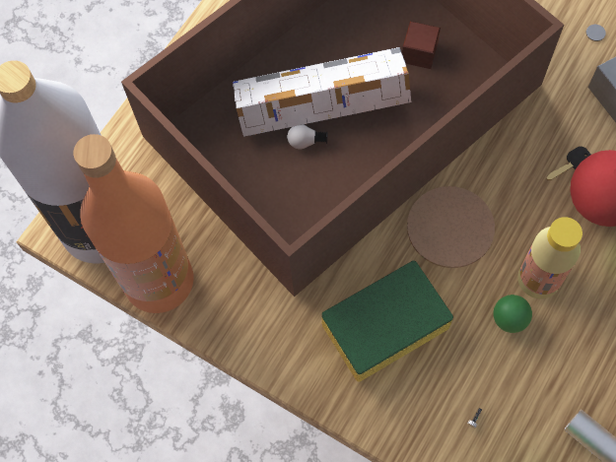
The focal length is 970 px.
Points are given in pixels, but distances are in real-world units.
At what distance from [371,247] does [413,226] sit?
52 mm

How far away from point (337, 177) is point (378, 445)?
0.296m

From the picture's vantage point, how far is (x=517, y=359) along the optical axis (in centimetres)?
99.3

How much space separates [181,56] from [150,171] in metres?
0.140

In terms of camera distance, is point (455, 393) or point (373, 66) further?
point (373, 66)

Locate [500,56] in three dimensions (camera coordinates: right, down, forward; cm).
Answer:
(22.3, -20.2, 112.7)

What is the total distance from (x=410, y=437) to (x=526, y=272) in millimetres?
204

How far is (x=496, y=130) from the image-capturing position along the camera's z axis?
3.589 ft

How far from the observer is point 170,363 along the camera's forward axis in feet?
5.993

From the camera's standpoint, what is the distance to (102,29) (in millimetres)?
2116

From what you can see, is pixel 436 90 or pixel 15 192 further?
pixel 15 192

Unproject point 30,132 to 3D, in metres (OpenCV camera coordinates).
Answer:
(-0.231, -0.082, 0.808)

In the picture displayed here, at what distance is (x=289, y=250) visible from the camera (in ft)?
3.009

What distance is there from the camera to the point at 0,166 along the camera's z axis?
78.55 inches

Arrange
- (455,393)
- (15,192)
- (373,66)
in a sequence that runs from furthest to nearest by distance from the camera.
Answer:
1. (15,192)
2. (373,66)
3. (455,393)

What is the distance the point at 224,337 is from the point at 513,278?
0.311 m

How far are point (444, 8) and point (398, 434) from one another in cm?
50.9

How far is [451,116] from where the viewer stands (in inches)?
38.05

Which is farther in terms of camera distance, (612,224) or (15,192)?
(15,192)

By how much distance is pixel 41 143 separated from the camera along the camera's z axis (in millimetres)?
816

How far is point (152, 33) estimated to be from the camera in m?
2.109

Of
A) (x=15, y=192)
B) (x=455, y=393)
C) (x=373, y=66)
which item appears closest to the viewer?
(x=455, y=393)

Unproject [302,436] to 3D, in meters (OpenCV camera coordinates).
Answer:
(-0.011, 0.375, 1.768)
